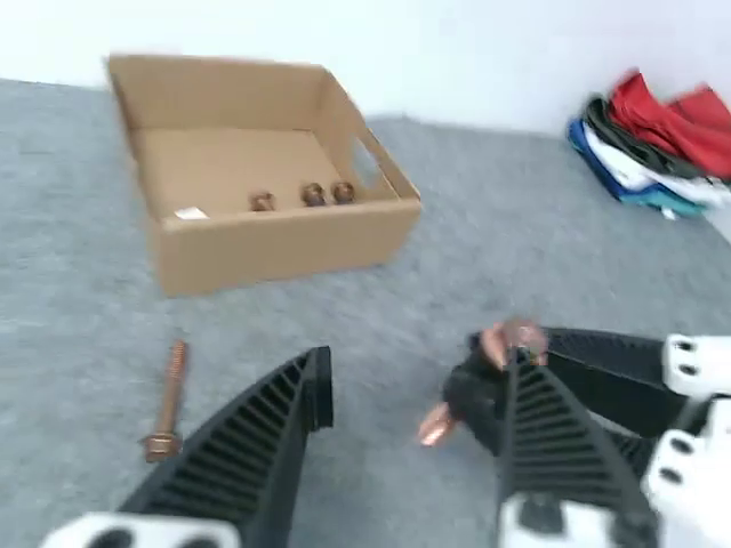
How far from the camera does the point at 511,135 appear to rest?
2.173ft

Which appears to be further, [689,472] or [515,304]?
[515,304]

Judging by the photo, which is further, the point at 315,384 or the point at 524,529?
the point at 315,384

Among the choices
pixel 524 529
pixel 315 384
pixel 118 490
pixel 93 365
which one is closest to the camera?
pixel 524 529

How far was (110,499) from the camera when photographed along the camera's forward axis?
0.26 m

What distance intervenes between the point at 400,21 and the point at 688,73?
0.46 m

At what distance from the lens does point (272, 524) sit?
3.31 inches

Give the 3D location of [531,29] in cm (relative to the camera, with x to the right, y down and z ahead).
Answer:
(18.7, -27.4, 57.9)

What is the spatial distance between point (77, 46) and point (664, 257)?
2.045ft

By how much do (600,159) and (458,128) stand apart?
186 mm

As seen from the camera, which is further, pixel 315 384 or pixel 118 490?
pixel 118 490

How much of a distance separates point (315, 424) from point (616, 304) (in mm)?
453

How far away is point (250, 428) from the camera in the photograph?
0.327ft

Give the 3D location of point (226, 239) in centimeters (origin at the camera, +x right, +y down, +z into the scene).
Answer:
(-8.6, -2.2, 32.3)

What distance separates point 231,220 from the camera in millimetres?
314

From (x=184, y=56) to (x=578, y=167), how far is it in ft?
1.60

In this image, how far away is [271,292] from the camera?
0.37 meters

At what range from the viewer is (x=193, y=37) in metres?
0.47

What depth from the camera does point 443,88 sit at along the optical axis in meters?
0.60

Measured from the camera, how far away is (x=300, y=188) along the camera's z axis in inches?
17.63

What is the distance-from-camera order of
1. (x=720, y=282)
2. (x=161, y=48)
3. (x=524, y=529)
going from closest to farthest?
(x=524, y=529)
(x=161, y=48)
(x=720, y=282)

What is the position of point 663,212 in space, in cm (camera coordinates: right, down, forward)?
(37.7, -7.8, 65.3)

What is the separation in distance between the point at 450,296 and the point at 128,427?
257 mm
